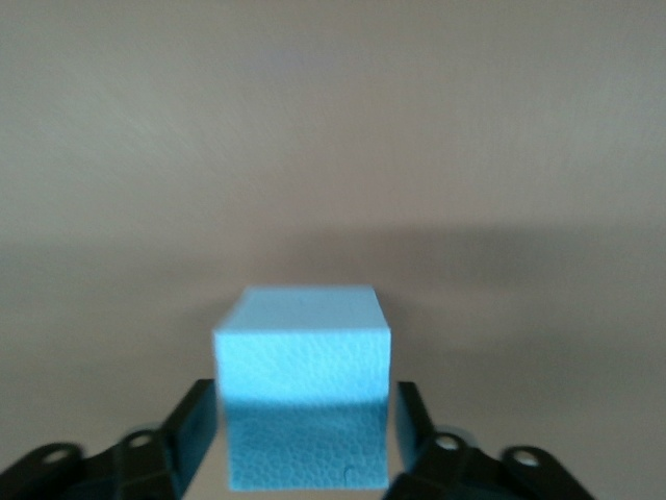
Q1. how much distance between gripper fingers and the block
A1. Approximately 1.1 inches

